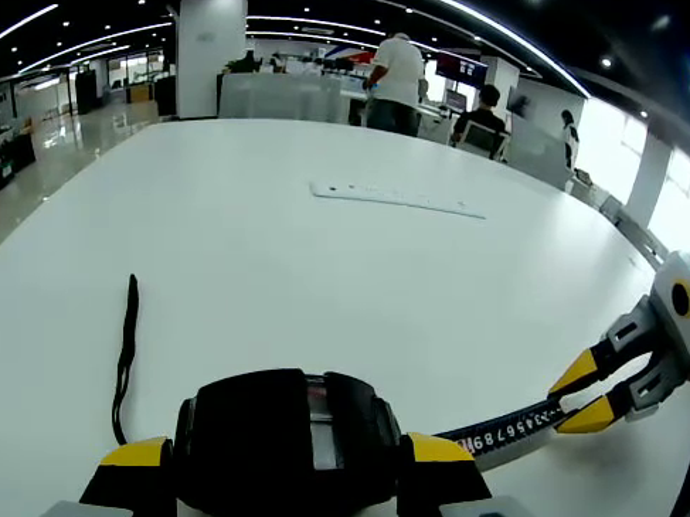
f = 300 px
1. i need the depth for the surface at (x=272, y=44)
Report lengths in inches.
189.5 in
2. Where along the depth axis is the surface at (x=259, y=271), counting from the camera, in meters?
0.251 m
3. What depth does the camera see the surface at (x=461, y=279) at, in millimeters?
304 mm
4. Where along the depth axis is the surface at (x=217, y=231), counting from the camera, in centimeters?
28.9 cm
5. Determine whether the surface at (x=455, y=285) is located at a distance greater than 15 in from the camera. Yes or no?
No
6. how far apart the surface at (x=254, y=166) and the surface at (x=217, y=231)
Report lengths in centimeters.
21.4 cm
